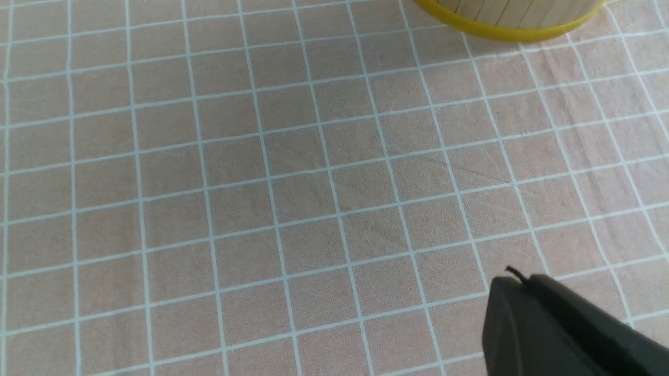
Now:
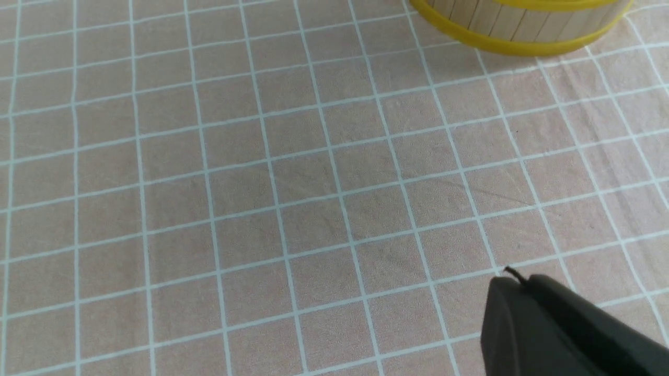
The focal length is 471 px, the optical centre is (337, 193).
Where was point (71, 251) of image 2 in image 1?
[68, 215]
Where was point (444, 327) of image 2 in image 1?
[422, 292]
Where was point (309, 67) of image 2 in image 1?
[301, 45]
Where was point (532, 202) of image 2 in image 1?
[508, 180]
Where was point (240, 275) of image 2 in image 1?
[232, 241]
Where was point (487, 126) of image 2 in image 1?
[470, 107]
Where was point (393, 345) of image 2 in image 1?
[375, 309]
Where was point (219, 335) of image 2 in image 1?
[212, 296]
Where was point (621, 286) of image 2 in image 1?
[587, 259]
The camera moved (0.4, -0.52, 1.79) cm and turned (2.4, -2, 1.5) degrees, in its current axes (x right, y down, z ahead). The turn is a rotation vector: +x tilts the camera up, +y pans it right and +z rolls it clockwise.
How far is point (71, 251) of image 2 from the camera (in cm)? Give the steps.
In image 1: (68, 215)
Lens distortion: small
Corrected for the turn = (68, 215) rotated by (-2.4, 2, -1.5) degrees = (90, 241)
Parallax in x = 90 − 71 = 19 px
Pixels from centre = 90 − 337 = -247 px
Depth = (focal length × move right − pixels from centre × move ahead) / parallax = (471 × 0.4 − (-247) × 1.79) / 19 = (188.4 − (-442.13)) / 19 = 630.53 / 19 = 33.2 cm
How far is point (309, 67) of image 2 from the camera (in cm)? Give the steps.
In image 1: (301, 45)
Lens distortion: small
Corrected for the turn = (301, 45) rotated by (-2.4, 2, -1.5) degrees = (314, 67)
Parallax in x = 314 − 309 = 5 px, too small to triangulate
Depth ≈ 39.8 cm
